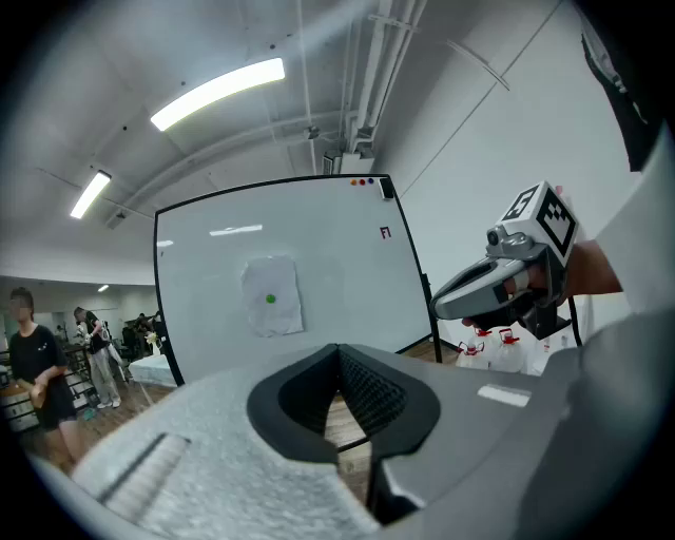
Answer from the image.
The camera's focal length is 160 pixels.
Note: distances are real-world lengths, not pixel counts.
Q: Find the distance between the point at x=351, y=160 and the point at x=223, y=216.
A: 2325 mm.
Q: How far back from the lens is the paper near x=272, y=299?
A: 581 mm.
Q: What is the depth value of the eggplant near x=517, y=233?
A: Not in this picture.
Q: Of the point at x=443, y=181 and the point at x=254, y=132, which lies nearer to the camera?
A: The point at x=443, y=181.
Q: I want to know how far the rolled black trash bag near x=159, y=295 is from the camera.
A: No rolled black trash bag in this image.
